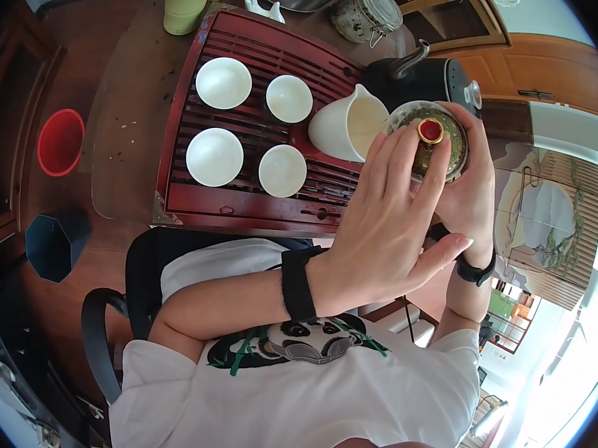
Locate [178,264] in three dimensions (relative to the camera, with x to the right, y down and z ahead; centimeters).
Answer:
(-20.2, 6.8, 34.5)

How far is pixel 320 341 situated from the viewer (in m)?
0.229

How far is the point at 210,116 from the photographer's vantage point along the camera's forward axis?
21.6 centimetres

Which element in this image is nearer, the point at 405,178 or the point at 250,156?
the point at 405,178

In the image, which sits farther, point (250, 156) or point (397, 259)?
point (250, 156)

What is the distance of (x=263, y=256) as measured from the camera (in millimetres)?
387

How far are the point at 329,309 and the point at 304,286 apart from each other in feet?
0.099

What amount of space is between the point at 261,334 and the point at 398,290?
0.536ft

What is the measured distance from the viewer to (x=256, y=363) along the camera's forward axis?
0.192 metres

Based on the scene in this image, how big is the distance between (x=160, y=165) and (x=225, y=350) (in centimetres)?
20.7

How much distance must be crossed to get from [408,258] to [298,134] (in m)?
0.191

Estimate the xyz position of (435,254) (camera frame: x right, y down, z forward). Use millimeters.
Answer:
(108, 24, 158)

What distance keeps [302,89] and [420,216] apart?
0.172m

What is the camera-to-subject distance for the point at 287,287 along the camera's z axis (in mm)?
195

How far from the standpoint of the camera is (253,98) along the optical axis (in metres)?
0.231

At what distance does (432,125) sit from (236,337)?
0.980 ft

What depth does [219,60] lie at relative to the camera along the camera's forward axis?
0.164m

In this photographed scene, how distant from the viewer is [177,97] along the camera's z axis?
186mm

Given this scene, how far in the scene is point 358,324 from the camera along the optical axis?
1.042 feet

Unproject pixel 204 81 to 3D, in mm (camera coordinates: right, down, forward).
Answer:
(-94, -144, 184)
